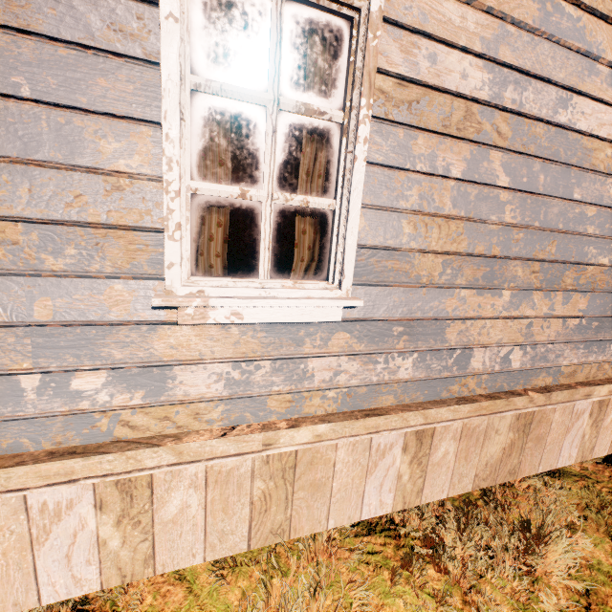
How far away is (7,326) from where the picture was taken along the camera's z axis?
1.26 m

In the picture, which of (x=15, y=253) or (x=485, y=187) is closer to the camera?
(x=15, y=253)

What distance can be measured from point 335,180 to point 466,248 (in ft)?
3.15

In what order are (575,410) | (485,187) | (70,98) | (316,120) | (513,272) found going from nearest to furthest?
1. (70,98)
2. (316,120)
3. (485,187)
4. (513,272)
5. (575,410)

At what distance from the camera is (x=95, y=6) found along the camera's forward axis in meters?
1.13

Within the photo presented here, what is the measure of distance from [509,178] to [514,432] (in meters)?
2.21

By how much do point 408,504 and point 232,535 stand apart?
1.42 m

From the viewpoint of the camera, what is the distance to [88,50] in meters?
1.15

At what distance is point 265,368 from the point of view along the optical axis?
1.69 m

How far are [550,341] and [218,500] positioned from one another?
8.91 ft

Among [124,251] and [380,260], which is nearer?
[124,251]

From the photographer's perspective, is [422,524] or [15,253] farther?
[422,524]

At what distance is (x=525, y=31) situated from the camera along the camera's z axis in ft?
5.74

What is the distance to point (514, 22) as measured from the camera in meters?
1.71

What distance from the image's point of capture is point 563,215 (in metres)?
2.18

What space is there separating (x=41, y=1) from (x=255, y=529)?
2814 millimetres

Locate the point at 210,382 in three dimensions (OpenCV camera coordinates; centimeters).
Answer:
(-50, 40, 160)

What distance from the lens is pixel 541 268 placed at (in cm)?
224

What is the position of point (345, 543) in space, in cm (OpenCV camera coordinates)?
(31, 186, 239)

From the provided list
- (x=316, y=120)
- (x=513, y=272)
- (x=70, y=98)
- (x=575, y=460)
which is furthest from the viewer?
(x=575, y=460)

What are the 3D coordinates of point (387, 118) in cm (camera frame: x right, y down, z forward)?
(42, -97, 158)

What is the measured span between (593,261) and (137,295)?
126 inches

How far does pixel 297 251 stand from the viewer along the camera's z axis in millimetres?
1764
